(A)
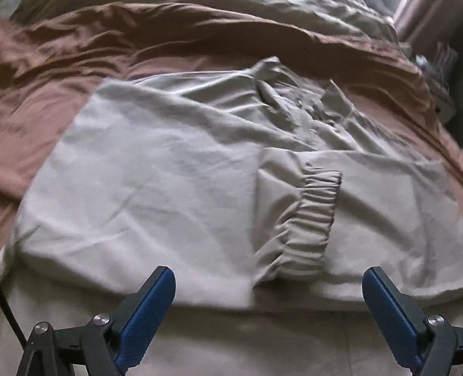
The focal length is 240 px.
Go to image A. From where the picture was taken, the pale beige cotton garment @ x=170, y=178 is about 24.2 centimeters away.
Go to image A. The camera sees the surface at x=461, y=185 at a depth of 35.9 centimeters.
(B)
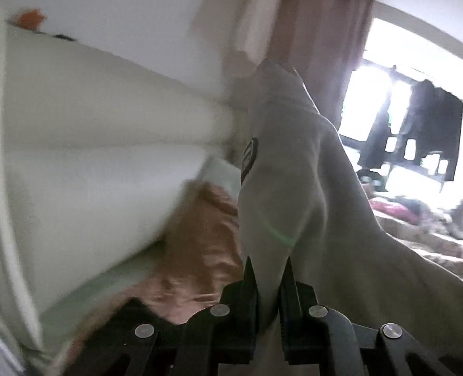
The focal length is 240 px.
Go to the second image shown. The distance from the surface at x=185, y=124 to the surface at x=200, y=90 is 23.2 centimeters.
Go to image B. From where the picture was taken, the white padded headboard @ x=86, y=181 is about 53.5 centimeters away.
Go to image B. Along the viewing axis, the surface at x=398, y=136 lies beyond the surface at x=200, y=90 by 85.1 centimeters.
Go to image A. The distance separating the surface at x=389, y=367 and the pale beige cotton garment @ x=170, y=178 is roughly 28.8 centimeters.
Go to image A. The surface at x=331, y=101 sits 38.7 centimeters from the camera.
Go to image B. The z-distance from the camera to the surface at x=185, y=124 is 101.1 centimeters.
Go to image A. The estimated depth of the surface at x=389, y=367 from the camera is 14.4 centimeters.
